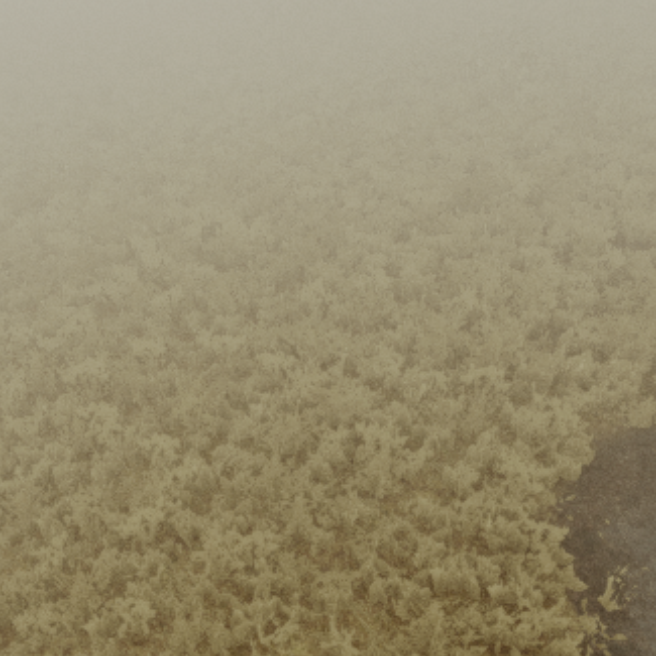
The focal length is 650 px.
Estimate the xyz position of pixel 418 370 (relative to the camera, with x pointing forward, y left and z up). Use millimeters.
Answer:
(9406, -1194, -610)

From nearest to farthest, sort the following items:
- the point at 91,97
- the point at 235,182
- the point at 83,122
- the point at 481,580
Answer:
the point at 481,580 < the point at 235,182 < the point at 83,122 < the point at 91,97

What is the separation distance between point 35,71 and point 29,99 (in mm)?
2990

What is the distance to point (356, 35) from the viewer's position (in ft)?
71.2

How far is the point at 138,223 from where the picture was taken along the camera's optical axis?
41.4 ft

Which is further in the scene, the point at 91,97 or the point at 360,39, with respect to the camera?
the point at 360,39

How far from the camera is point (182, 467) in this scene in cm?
745

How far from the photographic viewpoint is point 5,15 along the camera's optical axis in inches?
1097

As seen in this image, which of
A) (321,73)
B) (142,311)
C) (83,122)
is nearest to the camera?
(142,311)

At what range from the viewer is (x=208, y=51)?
2169 cm

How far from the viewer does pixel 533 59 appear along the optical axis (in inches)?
751

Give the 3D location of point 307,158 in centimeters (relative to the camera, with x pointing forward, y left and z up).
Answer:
(1488, 57, 381)

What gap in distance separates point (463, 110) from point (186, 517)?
12824 mm

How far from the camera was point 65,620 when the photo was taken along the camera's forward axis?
6085 mm

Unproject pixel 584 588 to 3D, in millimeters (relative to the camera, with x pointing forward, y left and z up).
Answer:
(7021, -2534, -2667)

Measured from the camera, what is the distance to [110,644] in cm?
608

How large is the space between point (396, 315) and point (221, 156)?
6846 millimetres

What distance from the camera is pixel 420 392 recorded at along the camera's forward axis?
8.88 metres

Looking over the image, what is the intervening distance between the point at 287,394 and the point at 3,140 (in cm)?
1215

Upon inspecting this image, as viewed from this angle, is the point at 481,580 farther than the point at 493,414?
No

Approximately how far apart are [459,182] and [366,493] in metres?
7.21

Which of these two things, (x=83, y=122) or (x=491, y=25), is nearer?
(x=83, y=122)

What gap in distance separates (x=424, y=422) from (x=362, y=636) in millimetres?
3152
